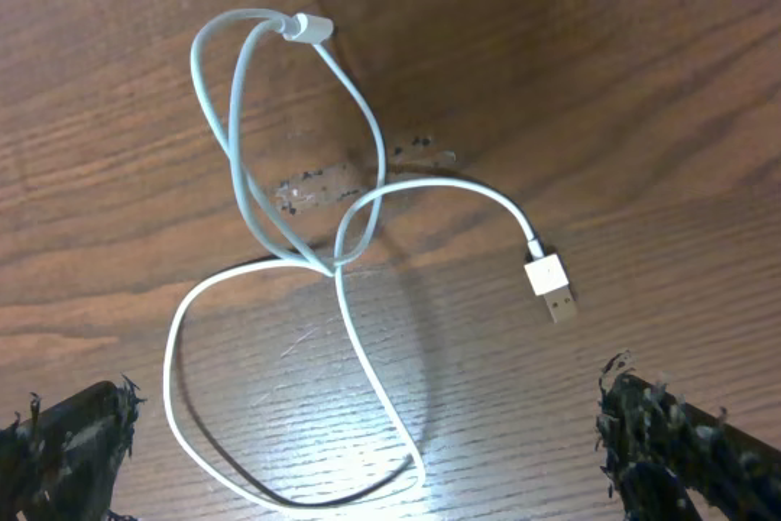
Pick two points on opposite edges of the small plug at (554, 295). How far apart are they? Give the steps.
Physical span ≈ 2.7 cm
Opposite edges: (540, 259), (564, 318)
Apparent span = √((564 - 540)² + (318 - 259)²) = 64 px
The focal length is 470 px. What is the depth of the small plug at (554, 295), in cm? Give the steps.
Distance from the camera = focal length × physical span / apparent span = 470 × 2.7 / 64 = 19.8 cm
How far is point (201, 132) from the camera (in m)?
0.216
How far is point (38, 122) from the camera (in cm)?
23.0
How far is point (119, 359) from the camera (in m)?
0.229
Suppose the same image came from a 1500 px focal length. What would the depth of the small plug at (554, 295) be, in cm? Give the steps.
Distance from the camera = focal length × physical span / apparent span = 1500 × 2.7 / 64 = 63.3 cm
